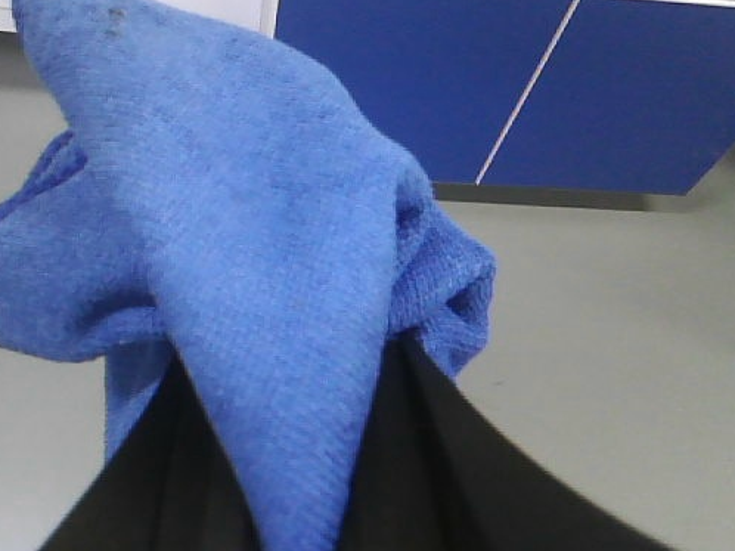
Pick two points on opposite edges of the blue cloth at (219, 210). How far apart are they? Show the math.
True size ≈ 6.6 cm
Edges: (108, 361), (325, 68)
Size in pixels = √((325 − 108)² + (361 − 68)²) = 365 px
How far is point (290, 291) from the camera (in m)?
0.098
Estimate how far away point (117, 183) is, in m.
0.107
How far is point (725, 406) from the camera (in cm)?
123.4
